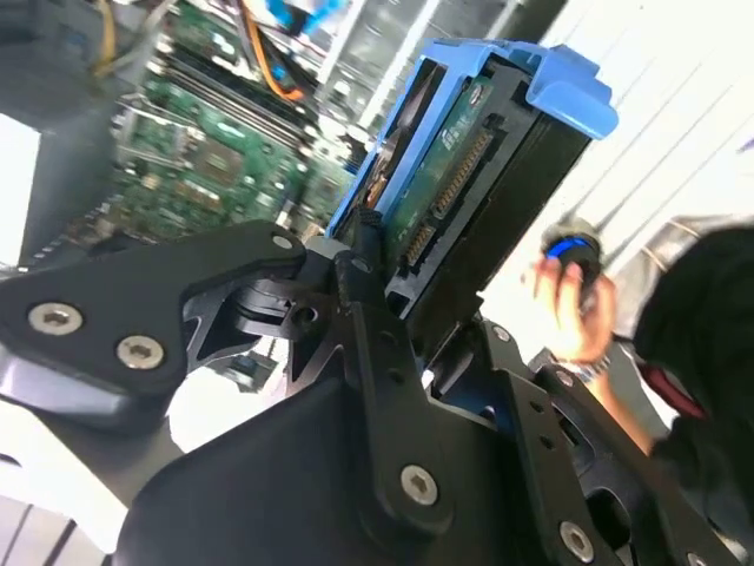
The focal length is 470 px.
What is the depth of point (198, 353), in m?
0.095
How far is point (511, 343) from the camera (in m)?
0.124
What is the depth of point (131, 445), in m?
0.064
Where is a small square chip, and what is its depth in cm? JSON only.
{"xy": [218, 164], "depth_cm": 47.2}
